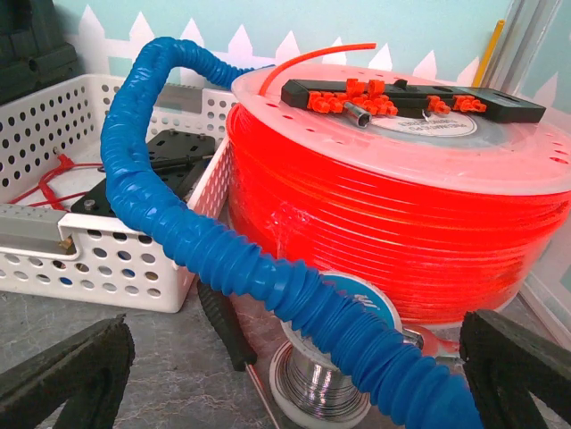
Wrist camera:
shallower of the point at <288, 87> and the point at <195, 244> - The point at <195, 244>.
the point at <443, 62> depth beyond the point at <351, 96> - 17.2 centimeters.
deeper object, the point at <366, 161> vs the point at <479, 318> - The point at <366, 161>.
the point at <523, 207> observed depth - 20.8 centimeters.
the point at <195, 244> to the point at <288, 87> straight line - 17.3 centimeters.
